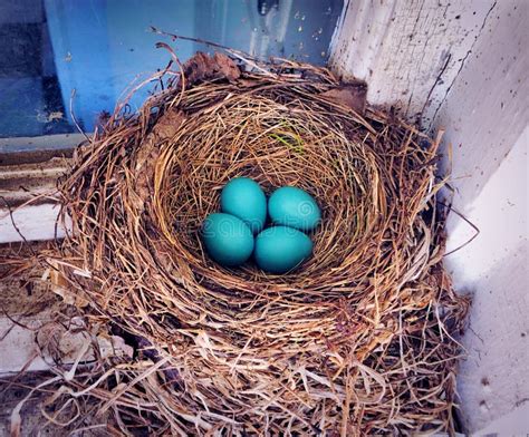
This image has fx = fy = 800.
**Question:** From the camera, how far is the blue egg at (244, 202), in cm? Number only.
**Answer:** 39.5

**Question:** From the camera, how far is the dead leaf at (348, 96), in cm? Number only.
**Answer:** 38.7

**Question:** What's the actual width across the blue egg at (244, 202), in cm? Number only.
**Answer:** 2.0

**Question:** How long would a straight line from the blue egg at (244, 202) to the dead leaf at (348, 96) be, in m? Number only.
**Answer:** 0.072

